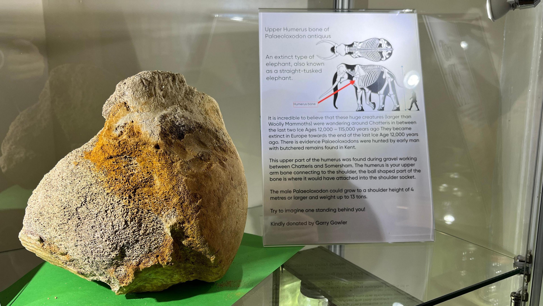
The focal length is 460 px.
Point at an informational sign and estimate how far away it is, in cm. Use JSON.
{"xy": [343, 129], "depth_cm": 61.8}
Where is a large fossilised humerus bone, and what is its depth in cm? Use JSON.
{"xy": [144, 192], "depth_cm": 45.7}
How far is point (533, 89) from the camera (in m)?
0.621
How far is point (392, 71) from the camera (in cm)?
64.1
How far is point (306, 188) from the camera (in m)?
0.608
